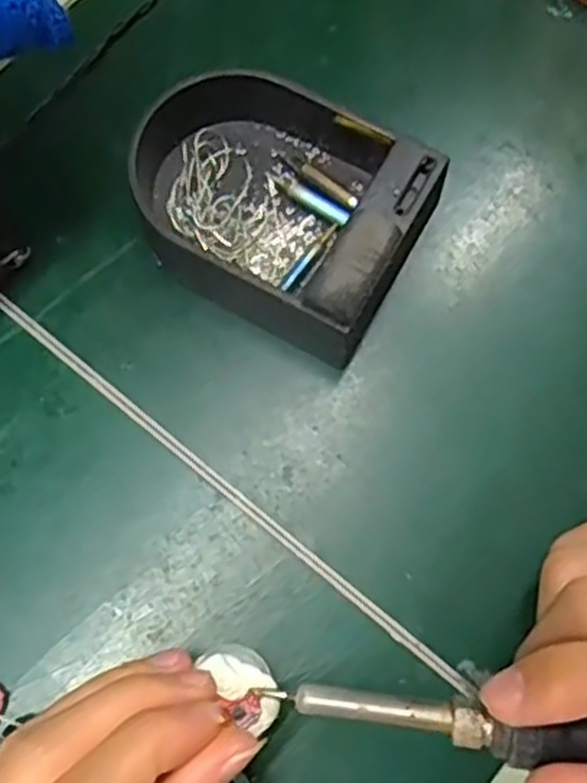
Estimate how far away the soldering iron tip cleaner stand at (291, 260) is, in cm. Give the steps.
Edge pixels: (139, 124), (401, 268)
True size ~ 10.6 cm
Size in pixels = sqrt((401 - 139)**2 + (268 - 124)**2) = 299 px
Focal length ~ 840 px
Depth = focal length * true size / size in pixels = 840 * 10.6 / 299 = 29.8 cm
